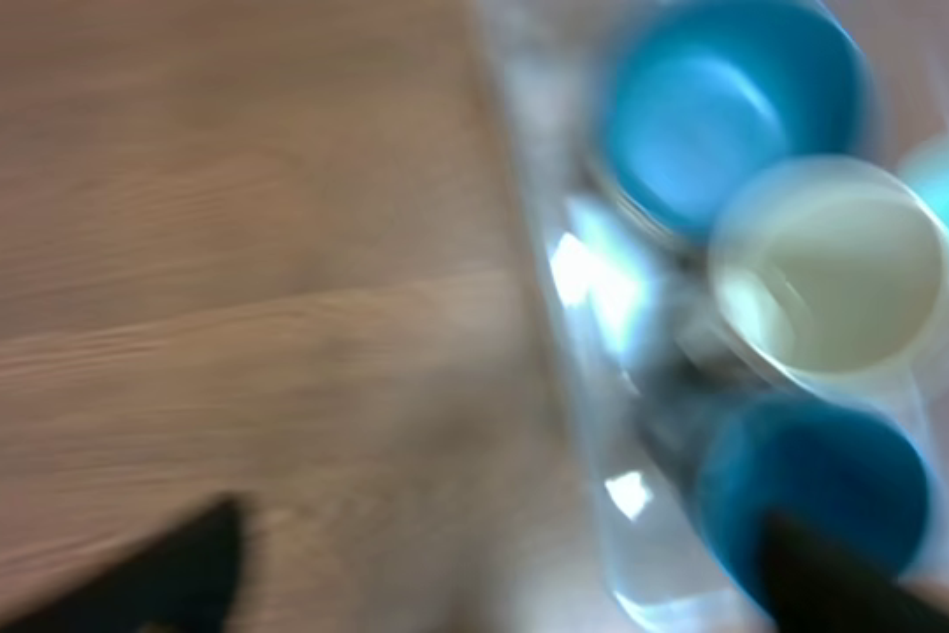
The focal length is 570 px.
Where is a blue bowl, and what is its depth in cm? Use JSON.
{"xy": [737, 90], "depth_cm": 40.8}
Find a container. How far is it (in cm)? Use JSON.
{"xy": [939, 44], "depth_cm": 43.9}
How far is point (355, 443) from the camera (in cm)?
44.3
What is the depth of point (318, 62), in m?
0.465
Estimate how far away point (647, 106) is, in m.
0.408
